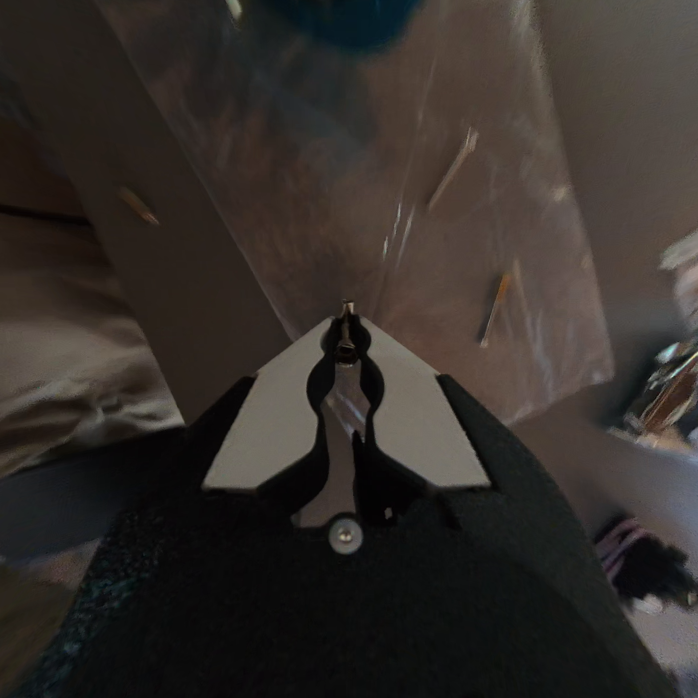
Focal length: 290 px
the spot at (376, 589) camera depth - 4.5 cm
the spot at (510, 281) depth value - 17.2 cm
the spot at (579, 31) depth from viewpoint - 14.1 cm
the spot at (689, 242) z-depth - 17.2 cm
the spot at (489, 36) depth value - 13.9 cm
